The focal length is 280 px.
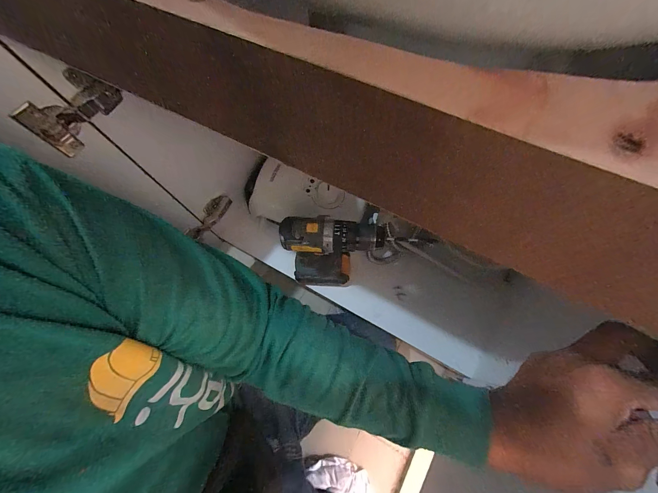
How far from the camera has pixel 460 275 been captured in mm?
579

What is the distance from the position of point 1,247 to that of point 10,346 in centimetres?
4.9

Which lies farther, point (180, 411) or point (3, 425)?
point (180, 411)

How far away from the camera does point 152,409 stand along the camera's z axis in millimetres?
231

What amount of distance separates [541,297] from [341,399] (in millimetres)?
468

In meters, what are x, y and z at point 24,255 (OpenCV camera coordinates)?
(-0.156, 0.005, 0.143)

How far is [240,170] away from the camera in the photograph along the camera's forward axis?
55.9 centimetres

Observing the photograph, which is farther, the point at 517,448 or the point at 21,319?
the point at 517,448

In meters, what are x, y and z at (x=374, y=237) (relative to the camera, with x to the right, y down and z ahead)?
(0.069, -0.015, 0.428)

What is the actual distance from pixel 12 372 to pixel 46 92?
0.284m

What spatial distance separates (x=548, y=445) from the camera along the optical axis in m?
0.197

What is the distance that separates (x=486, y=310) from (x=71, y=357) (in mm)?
631

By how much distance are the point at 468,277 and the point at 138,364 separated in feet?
1.853

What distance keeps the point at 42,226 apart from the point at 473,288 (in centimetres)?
62.8

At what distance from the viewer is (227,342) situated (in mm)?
252

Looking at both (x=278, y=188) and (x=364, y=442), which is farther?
(x=364, y=442)

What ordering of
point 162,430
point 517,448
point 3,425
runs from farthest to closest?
point 162,430 > point 517,448 > point 3,425

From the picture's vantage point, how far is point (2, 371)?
0.137 m

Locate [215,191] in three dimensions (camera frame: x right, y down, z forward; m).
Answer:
(-0.232, -0.112, 0.571)

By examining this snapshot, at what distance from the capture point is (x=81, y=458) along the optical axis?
6.97 inches

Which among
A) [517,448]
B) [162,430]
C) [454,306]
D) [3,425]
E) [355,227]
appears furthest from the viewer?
[454,306]

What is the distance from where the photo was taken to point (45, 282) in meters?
0.149

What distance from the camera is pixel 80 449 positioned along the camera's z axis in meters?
0.175
